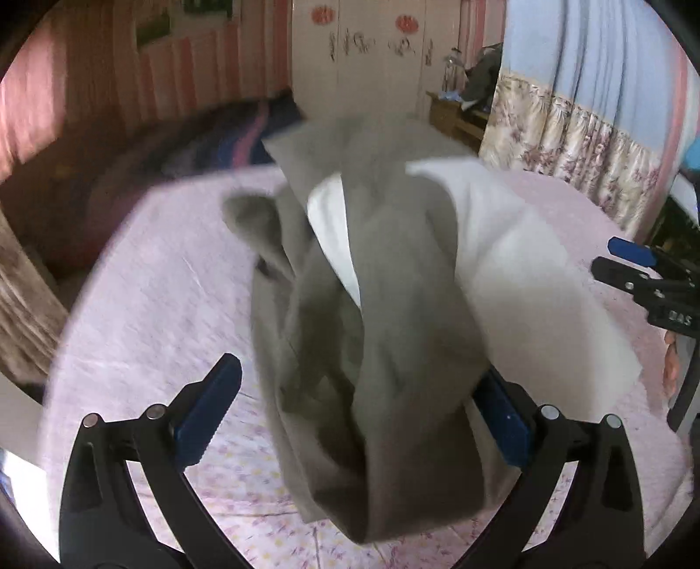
Between the point at (257,117) and the point at (225,308), the one lying at greater depth is the point at (257,117).
The distance from the camera to the point at (276,500) comes out to 0.12 m.
The point at (144,318) sits 0.21 m from the camera.
Measured point to point, the point at (276,500) and the point at (409,88) are 2.89 m apart.
The point at (440,78) sits 2.02 m from the camera.
